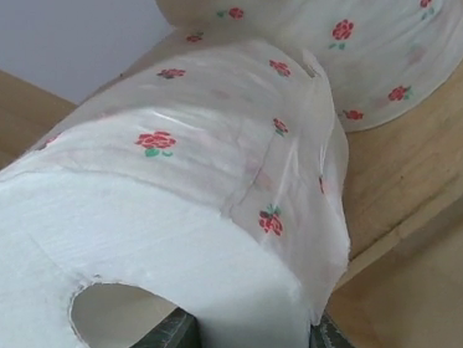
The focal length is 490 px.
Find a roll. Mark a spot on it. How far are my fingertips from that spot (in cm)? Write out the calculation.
Where the fingertips would meet: at (254, 312), depth ~ 14.8 cm
Roll: at (186, 190), depth ~ 10.6 cm
Ahead = object depth - fingertip depth = 10.6 - 14.8 = -4.2 cm
Right of the fingertips ~ -1.2 cm
Down from the fingertips ~ -3.4 cm
Straight-line distance = sqrt(ahead**2 + right**2 + down**2) = sqrt((-4.2)**2 + (-1.2)**2 + (-3.4)**2) = 5.5 cm
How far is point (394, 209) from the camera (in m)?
0.237
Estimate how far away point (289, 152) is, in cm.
14.2
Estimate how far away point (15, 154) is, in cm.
28.0
